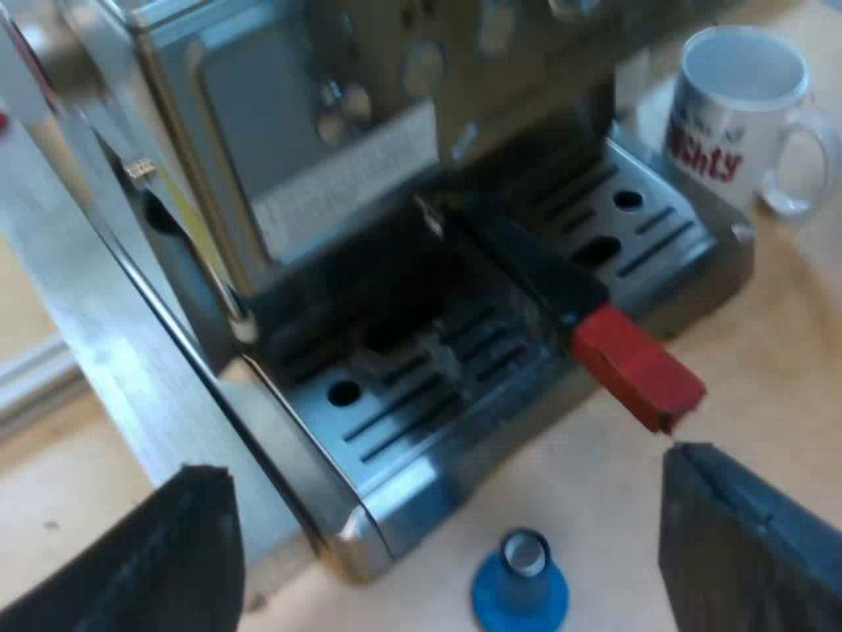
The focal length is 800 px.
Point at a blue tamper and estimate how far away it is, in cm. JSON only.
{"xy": [520, 593], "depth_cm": 37.8}
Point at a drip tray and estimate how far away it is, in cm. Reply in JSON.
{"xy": [382, 421], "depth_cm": 42.5}
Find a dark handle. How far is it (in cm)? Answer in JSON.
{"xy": [520, 263], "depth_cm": 30.0}
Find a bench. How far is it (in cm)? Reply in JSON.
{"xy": [775, 370], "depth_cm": 49.8}
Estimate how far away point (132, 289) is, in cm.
49.2
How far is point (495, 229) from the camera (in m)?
0.31
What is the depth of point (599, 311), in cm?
29.0
